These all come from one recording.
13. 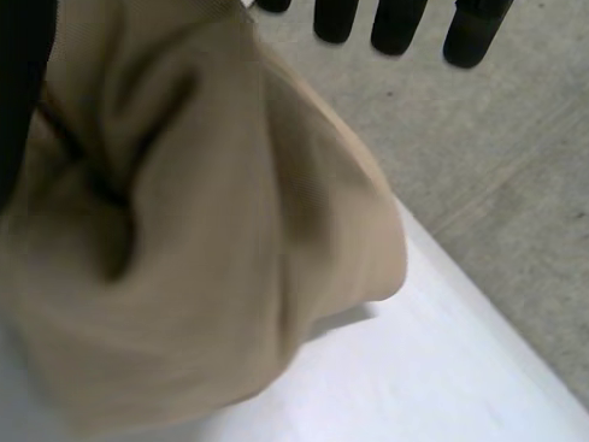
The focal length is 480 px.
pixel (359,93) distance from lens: 78cm
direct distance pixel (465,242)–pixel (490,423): 40cm
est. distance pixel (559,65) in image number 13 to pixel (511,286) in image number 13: 29cm
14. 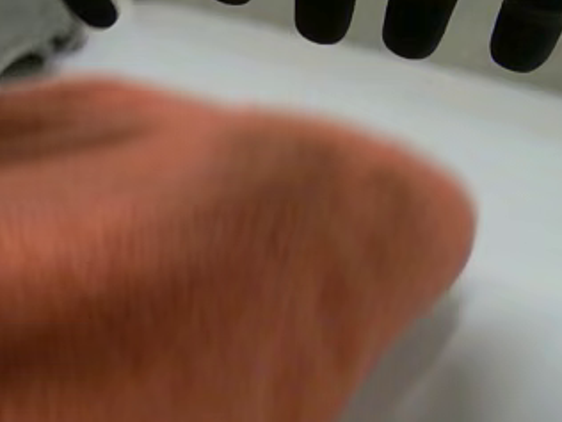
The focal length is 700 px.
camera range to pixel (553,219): 35cm
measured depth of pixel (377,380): 21cm
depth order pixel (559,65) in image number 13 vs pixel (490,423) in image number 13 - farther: pixel (559,65) in image number 13
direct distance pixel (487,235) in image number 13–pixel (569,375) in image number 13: 19cm
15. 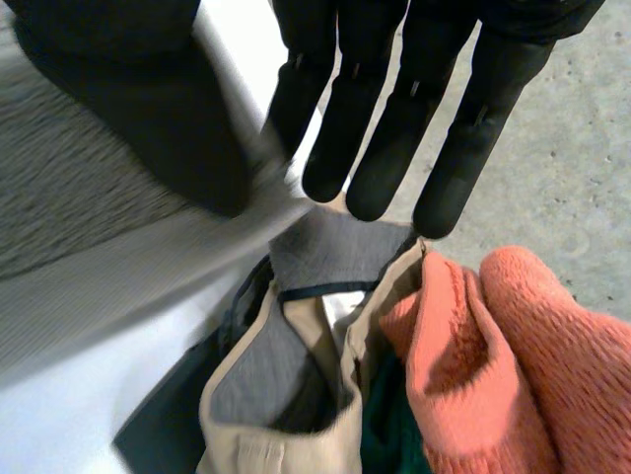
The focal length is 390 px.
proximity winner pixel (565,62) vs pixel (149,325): pixel (149,325)
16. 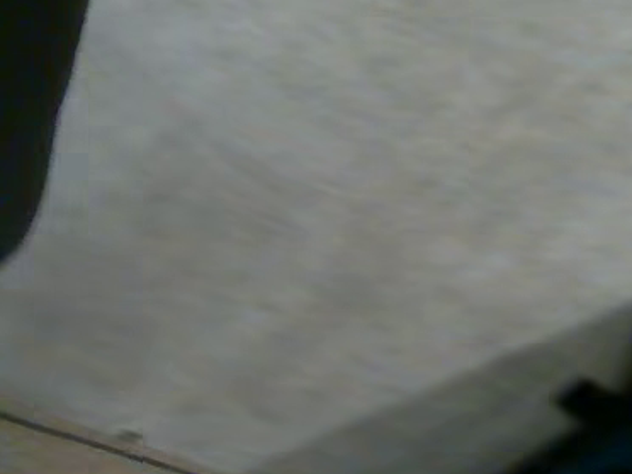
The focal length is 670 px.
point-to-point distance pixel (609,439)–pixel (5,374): 100cm
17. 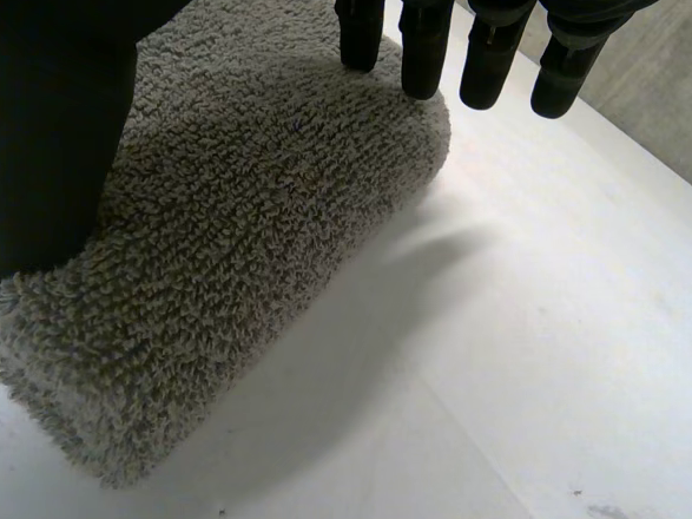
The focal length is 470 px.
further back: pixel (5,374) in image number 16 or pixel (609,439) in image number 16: pixel (609,439) in image number 16
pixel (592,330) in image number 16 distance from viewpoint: 109cm
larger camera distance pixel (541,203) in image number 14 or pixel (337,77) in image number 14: pixel (337,77) in image number 14
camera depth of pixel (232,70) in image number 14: 57cm
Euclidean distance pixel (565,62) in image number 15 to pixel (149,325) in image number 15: 51cm
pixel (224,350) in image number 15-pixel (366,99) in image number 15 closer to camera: pixel (366,99) in image number 15
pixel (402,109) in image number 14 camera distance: 52cm
